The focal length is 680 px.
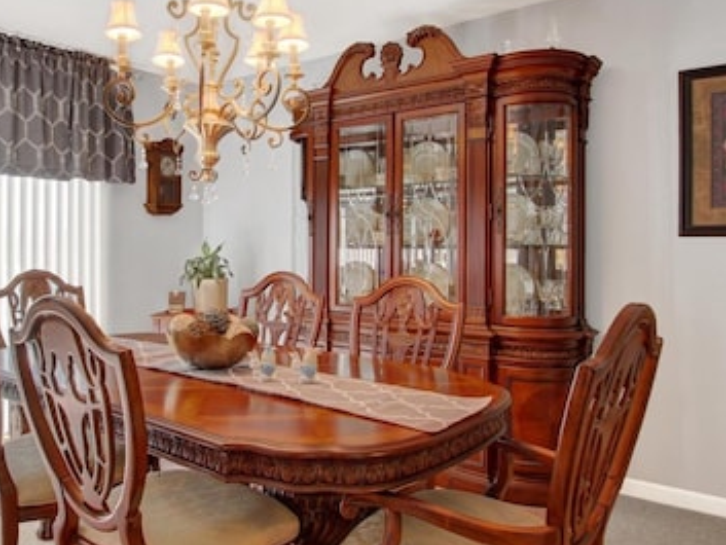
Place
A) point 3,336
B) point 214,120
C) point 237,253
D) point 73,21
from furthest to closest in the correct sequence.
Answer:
point 237,253 → point 73,21 → point 3,336 → point 214,120

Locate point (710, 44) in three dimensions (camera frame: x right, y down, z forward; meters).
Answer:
(1.50, -1.01, 3.26)

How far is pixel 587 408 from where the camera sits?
1.36 metres

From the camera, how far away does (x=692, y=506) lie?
11.1 ft

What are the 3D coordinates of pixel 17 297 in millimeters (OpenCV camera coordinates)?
(-1653, 122, 3064)

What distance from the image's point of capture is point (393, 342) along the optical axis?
116 inches

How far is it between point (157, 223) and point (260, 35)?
9.09 feet

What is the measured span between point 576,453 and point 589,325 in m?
2.26

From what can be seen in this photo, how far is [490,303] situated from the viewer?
136 inches

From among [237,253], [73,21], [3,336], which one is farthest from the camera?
[237,253]

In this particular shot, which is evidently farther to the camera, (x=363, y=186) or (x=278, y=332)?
(x=363, y=186)

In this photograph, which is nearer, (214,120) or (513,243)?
(214,120)

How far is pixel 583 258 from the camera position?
350 cm

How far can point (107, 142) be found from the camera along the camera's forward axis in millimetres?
4227

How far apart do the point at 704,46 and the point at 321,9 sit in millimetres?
1765

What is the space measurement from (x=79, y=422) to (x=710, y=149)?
9.56 feet

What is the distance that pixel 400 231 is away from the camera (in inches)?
148

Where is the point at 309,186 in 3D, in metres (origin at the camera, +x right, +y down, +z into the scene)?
(-0.33, -0.52, 4.06)

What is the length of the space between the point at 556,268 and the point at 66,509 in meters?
2.54

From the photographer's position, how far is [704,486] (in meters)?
3.38

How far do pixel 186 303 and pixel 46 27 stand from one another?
210 centimetres

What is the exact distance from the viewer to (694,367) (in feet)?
11.1

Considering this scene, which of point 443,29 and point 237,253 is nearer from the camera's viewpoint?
point 443,29
